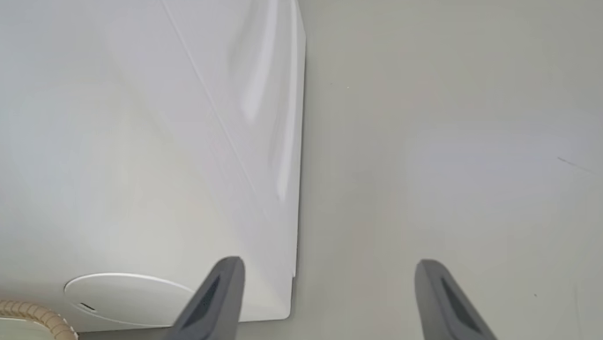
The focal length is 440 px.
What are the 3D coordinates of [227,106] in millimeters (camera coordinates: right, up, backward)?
(-42, 36, -256)

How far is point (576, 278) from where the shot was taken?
1.071ft

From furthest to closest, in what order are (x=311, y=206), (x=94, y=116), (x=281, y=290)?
(x=311, y=206) > (x=281, y=290) > (x=94, y=116)

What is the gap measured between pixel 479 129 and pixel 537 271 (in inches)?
6.53

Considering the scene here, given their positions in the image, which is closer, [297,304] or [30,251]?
[30,251]

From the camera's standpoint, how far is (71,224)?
0.786 ft

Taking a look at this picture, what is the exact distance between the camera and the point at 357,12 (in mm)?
634

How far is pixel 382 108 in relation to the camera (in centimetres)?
50.1

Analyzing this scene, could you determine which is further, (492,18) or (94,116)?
(492,18)

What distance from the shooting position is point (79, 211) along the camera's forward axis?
229 millimetres

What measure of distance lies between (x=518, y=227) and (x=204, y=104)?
29.1 centimetres

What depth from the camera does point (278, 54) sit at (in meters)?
0.42

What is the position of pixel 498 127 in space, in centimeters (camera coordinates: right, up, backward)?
(20.4, 4.3, -44.3)

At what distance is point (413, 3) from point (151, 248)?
1.695ft

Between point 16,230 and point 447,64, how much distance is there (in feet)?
1.52

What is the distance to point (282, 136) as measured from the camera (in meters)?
0.40

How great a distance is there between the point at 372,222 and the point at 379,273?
0.06 metres

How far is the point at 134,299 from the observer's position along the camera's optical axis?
1.048 ft

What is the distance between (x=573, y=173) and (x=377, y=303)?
21.8 cm

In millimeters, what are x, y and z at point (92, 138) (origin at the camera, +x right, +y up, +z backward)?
(-88, 13, -186)

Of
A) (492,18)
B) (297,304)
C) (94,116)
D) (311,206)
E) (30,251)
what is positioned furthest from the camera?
(492,18)

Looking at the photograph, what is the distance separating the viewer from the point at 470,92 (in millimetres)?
484

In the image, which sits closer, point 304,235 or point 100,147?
point 100,147
